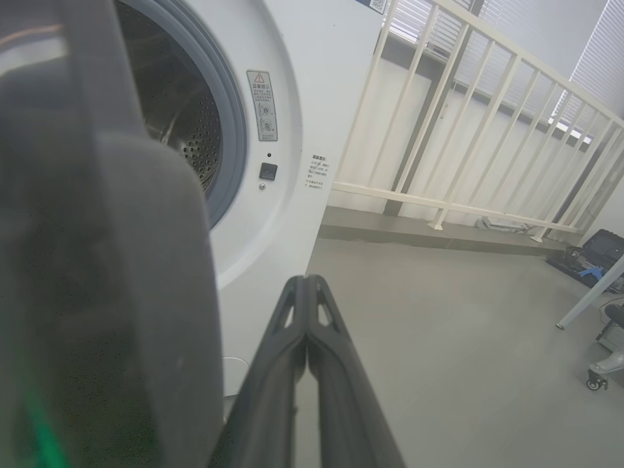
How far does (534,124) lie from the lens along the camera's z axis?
4.857 feet

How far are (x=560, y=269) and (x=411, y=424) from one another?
64.53 inches

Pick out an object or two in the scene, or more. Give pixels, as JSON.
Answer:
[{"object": "blinds", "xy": [614, 45]}, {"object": "door", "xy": [29, 260]}]

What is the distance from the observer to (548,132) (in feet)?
5.03

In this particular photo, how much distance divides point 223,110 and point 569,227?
91.66 inches

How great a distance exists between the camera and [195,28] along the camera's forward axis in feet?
1.01

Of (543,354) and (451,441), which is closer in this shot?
(451,441)

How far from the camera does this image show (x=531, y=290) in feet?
4.67

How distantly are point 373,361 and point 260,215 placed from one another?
540mm

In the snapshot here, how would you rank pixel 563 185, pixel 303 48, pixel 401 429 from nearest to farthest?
pixel 303 48
pixel 401 429
pixel 563 185

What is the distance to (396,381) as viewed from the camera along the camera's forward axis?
0.76 m

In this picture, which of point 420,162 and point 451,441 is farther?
point 420,162

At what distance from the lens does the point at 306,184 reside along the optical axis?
429 mm

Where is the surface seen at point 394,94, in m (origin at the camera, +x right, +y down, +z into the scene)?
(0.349, -0.592, 1.340)

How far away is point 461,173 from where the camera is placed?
1.50m

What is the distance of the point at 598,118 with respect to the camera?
1629mm

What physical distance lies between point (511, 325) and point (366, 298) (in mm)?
535

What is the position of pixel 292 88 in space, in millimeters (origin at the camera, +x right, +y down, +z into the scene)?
(-23, -169, 368)
